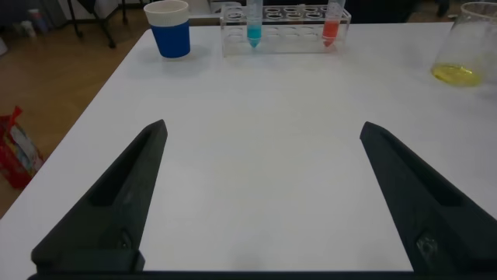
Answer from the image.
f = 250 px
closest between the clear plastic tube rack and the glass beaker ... The glass beaker.
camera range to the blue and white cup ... 423 millimeters.
